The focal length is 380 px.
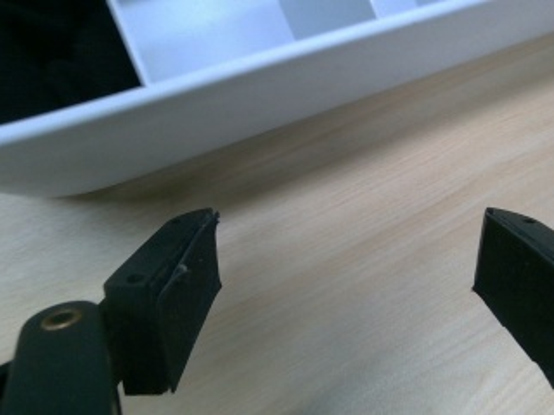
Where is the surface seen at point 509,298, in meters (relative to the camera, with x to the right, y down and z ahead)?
(0.053, 0.021, 0.081)

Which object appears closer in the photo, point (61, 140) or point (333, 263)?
point (61, 140)

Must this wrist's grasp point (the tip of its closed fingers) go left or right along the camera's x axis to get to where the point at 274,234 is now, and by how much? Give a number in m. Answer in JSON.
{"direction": "left", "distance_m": 0.021}

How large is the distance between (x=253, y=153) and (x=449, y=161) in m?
0.087

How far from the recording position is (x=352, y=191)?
0.497ft

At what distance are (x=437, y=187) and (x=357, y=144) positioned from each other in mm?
41

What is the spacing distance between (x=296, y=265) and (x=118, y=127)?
91 mm

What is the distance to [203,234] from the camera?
8.9 centimetres

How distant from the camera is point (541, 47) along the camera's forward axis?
17.9cm

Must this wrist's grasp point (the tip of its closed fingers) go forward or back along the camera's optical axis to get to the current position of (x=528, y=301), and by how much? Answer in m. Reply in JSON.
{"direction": "back", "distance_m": 0.037}

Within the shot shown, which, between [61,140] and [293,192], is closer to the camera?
[61,140]

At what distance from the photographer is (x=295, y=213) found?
0.146m

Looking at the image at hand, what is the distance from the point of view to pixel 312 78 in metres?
0.087

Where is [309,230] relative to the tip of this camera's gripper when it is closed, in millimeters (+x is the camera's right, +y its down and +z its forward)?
(-7, 3, 35)

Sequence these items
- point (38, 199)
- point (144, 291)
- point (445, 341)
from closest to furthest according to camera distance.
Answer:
1. point (144, 291)
2. point (38, 199)
3. point (445, 341)

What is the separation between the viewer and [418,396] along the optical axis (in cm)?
14.8

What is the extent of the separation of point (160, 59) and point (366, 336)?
132 mm

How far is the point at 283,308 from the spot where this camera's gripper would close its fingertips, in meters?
0.047

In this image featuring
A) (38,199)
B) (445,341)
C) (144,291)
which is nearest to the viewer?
(144,291)

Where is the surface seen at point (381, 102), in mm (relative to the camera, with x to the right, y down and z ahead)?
(45, -45, 158)

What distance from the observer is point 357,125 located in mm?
155

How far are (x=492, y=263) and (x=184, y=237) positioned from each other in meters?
0.073

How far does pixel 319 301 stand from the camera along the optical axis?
0.145m

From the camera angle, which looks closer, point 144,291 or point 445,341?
point 144,291

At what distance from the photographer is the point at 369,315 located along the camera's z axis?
0.485 ft

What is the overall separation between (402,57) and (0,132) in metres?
0.091

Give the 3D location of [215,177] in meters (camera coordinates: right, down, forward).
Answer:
(-0.023, -0.011, 0.142)
